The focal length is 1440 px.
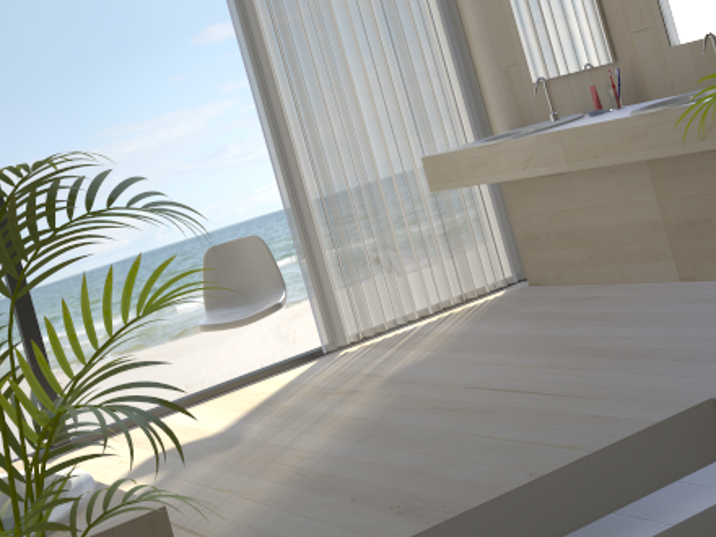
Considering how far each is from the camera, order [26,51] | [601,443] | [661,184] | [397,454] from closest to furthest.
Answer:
1. [601,443]
2. [397,454]
3. [661,184]
4. [26,51]

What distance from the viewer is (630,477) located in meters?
4.06

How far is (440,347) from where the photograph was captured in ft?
20.6

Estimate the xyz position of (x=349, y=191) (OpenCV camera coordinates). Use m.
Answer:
(-0.04, -0.37, 6.88)

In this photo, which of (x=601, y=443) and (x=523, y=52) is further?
(x=523, y=52)

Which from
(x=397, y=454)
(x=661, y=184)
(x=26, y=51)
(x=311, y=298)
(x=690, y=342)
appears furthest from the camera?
(x=26, y=51)

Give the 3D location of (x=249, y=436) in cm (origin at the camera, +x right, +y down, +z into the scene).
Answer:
(-40, 62, 560)

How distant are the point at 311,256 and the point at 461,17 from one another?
1.51m

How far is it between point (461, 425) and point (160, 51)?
12.7m

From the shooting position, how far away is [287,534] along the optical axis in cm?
413

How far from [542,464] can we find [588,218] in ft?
8.93

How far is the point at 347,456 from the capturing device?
4.83 meters

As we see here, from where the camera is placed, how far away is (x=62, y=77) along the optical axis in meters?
16.5

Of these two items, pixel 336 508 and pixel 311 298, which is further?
pixel 311 298

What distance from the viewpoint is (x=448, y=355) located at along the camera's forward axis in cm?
605

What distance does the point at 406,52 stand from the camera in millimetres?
7054

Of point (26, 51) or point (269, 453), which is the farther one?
point (26, 51)

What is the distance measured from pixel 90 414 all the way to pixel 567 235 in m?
10.9

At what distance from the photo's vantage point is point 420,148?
7.07 metres

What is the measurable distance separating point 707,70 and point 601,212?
0.97 m

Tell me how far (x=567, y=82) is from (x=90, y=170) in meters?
10.8

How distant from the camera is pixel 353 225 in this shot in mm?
6911

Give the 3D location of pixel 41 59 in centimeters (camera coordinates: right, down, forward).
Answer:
(-361, -239, 1649)
